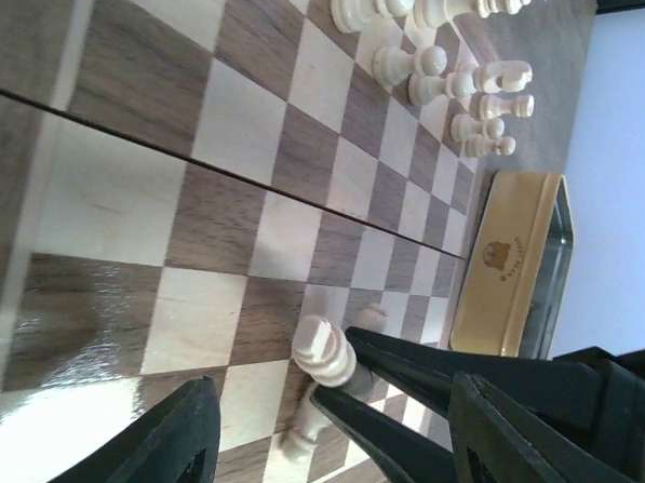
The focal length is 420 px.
### Which sits in front relative to the camera, pixel 580,402 or pixel 408,143? Answer in a sentence.
Looking at pixel 580,402 and pixel 408,143, what sits nearer the lens is pixel 580,402.

### Which one's further back, pixel 538,389 or pixel 500,66? Answer in a sentence.
Between pixel 538,389 and pixel 500,66, the greater distance from the camera belongs to pixel 500,66.

### Point to the gold rectangular tin. If something is missing from the image, reply n/a.
507,277

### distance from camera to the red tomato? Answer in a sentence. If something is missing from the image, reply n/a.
n/a

